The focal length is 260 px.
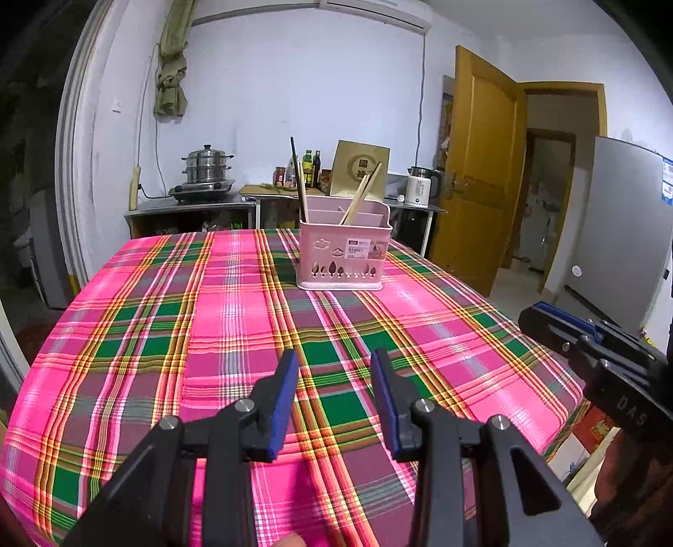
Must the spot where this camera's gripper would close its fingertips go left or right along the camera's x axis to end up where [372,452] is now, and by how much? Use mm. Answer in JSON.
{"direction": "right", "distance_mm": 33}

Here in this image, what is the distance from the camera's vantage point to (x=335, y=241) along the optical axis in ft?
1.274

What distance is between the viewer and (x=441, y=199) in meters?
1.467

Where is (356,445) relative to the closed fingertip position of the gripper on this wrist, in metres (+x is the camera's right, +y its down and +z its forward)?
(0.020, 0.095, 0.055)

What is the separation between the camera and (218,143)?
53.60 inches

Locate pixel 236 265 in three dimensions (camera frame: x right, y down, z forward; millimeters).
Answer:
(-186, -45, 473)

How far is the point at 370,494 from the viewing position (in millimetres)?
145

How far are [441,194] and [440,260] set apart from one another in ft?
1.495

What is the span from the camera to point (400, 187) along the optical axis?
1550 mm

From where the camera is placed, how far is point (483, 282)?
1.952 m

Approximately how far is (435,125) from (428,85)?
1.122 feet

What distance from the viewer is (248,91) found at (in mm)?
1236

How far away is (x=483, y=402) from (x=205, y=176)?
4.822 ft

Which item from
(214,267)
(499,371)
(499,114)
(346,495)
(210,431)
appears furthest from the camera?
(499,114)

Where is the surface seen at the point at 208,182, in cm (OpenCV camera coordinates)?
(-66.6, -56.9, 118.7)

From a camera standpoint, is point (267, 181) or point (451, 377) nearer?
point (451, 377)

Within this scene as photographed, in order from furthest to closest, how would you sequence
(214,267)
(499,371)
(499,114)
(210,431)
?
(499,114), (214,267), (499,371), (210,431)

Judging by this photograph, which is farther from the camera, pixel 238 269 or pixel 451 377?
pixel 238 269

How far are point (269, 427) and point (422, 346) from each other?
27.7 cm

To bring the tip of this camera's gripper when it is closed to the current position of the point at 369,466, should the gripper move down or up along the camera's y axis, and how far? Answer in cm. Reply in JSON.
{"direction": "down", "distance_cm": 10.5}

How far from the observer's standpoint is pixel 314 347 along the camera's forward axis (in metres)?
0.293

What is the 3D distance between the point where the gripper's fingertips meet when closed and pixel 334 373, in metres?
0.140

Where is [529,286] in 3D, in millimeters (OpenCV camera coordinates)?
(2405, -31, 2501)

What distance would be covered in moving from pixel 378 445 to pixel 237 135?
1754 millimetres

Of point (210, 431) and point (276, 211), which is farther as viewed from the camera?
point (276, 211)

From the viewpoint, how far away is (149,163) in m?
1.122

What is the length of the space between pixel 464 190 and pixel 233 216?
1440mm
